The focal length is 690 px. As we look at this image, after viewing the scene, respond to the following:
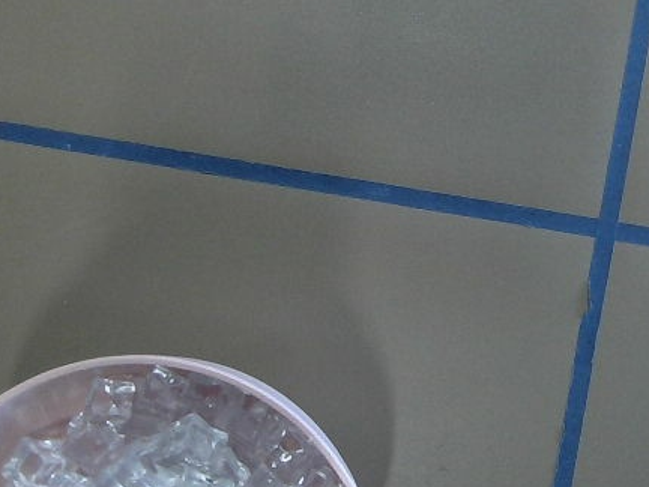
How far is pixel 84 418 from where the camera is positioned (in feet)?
1.103

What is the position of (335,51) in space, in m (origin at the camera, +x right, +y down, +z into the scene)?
(0.006, -0.102, 0.369)

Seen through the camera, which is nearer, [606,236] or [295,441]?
[295,441]

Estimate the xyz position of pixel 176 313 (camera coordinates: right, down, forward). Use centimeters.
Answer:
(-7.9, 3.8, 38.2)

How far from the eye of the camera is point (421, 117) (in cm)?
36.6

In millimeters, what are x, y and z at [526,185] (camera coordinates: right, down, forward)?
(107, -31, 361)

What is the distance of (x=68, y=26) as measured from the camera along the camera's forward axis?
0.384 metres

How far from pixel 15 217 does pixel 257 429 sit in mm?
180

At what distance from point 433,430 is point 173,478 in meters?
0.134

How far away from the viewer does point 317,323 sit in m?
0.375

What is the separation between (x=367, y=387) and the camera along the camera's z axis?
37.3 centimetres

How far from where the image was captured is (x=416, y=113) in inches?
14.41

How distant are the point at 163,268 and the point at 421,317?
14.2 cm

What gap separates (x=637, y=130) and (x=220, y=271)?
23.4 cm

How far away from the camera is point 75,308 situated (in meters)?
0.388

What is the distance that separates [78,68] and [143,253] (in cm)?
10.6

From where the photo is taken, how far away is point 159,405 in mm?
334

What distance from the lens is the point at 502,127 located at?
0.361m

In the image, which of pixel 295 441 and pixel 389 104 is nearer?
pixel 295 441

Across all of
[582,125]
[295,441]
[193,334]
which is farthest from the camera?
[193,334]

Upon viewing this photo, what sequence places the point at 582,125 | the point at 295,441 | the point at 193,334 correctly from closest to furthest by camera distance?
the point at 295,441 → the point at 582,125 → the point at 193,334

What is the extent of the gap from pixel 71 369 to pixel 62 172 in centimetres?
13.9

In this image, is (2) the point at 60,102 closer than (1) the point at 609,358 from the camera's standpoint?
No
